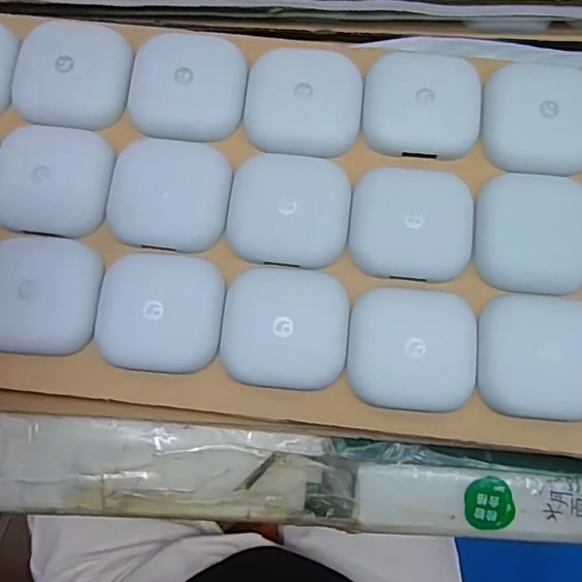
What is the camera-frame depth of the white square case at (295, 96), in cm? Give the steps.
Edge pixels: (245, 103), (361, 103)
Real size across the view ≈ 6.7 cm
Apparent size = 361 - 245 = 116 px
Focal length ≈ 510 px
Depth = focal length × real size / apparent size = 510 × 6.7 / 116 = 29.5 cm
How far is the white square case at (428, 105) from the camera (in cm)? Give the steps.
Edge pixels: (363, 105), (481, 105)
Real size across the view ≈ 6.7 cm
Apparent size = 481 - 363 = 118 px
Depth = focal length × real size / apparent size = 510 × 6.7 / 118 = 29.0 cm
